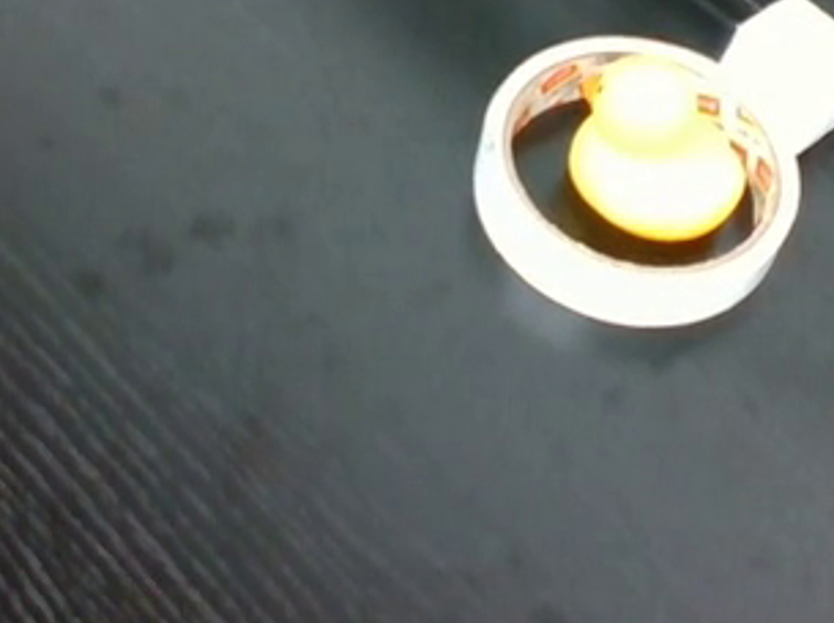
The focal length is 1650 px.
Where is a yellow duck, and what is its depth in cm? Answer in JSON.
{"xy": [654, 154], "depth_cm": 47.3}
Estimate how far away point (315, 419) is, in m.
0.43
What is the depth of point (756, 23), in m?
0.51
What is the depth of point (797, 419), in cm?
45.7
